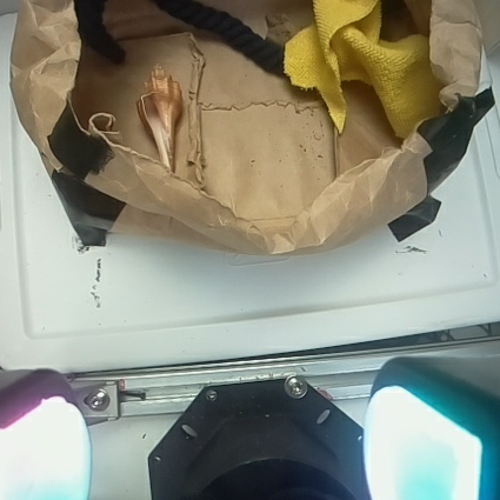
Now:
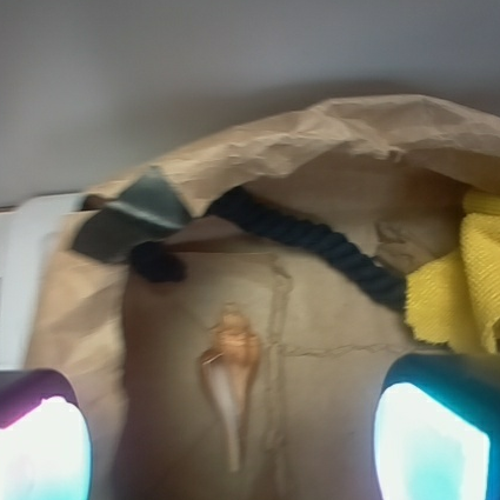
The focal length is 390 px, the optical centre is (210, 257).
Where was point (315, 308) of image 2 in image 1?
[224, 77]
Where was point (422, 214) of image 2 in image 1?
[299, 6]
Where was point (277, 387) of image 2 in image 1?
[196, 130]
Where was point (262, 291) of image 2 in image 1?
[186, 66]
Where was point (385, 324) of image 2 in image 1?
[274, 86]
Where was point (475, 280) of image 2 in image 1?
[319, 19]
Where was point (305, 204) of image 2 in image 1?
out of view
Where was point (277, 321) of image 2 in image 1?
[196, 86]
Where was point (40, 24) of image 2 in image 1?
out of view
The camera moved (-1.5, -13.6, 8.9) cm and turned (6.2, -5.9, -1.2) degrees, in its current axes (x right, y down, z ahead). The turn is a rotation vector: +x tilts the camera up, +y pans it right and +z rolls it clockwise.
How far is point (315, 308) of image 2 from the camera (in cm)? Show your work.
Match in image 1: (224, 77)
Lens distortion: small
Corrected for the turn = (224, 77) rotated by (-6.2, 5.9, 1.2) degrees = (266, 125)
Shift in y = 125 - 308 = -183 px
Pixels from centre = 125 - 257 = -132 px
Depth = (focal length × move down - pixels from centre × move ahead) / shift = (390 × (-13.6) - (-132) × 8.9) / (-183) = (-5304 - (-1174.8)) / (-183) = -4129.2 / (-183) = 22.6 cm
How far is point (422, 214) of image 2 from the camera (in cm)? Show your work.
Match in image 1: (299, 6)
Lens distortion: too large to triangulate
Estimated depth ≈ 21.1 cm
